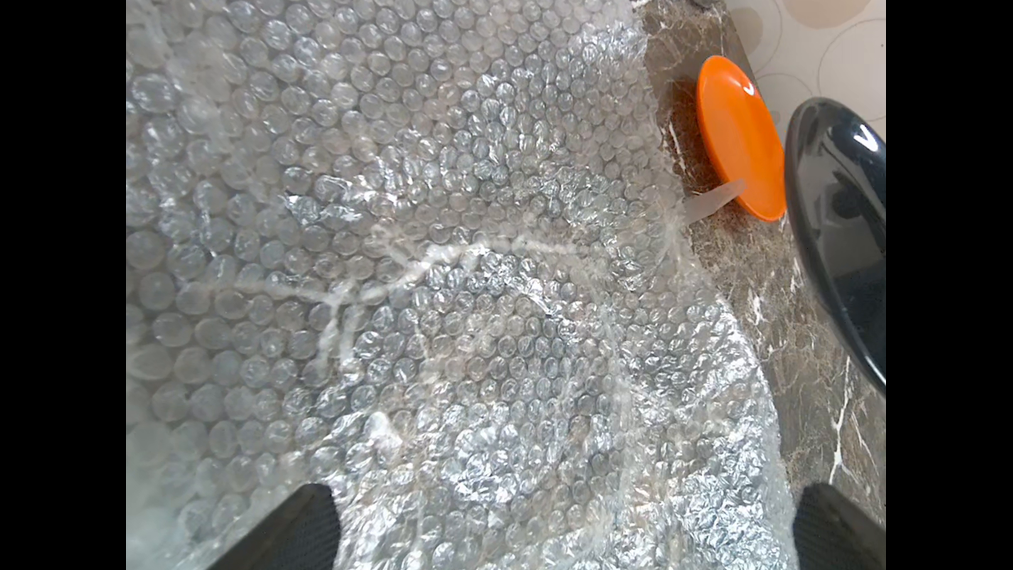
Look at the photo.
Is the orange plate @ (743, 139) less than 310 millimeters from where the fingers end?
no
